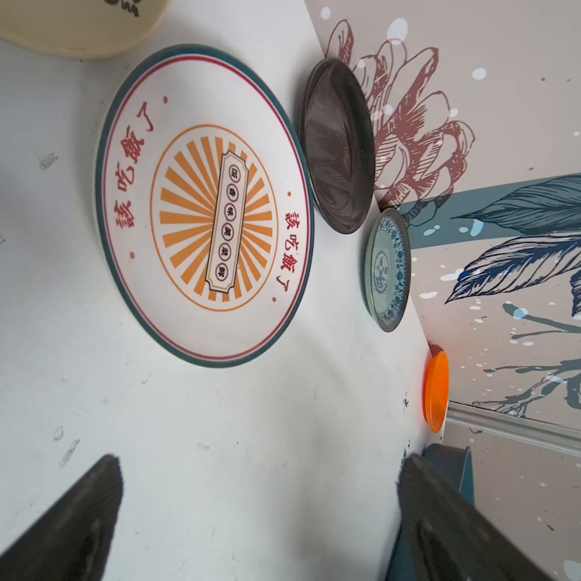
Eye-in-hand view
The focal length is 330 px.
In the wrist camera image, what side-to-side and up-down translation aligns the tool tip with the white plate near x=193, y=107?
Left 0.035m / up 0.088m

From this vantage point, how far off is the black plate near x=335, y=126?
0.321m

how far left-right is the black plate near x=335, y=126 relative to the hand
Right 0.081m

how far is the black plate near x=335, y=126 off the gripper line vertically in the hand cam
Up 0.073m

